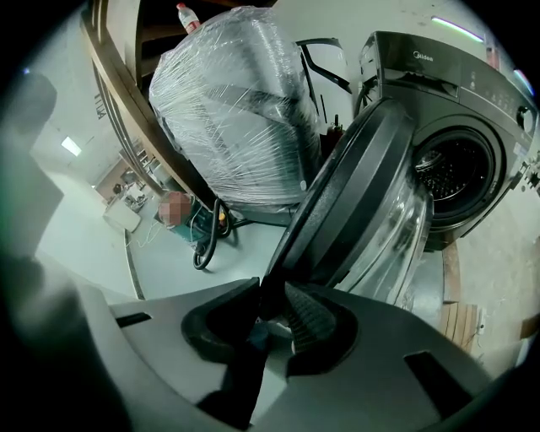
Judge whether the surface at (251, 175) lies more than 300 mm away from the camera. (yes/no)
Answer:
Yes
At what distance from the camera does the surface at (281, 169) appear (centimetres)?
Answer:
Approximately 50.5 cm
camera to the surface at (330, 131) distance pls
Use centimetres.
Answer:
Approximately 68.8 cm
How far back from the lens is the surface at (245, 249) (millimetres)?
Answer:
Approximately 878 mm
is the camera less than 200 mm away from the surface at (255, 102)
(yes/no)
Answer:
No
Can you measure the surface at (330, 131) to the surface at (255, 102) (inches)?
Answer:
Approximately 23.2 in
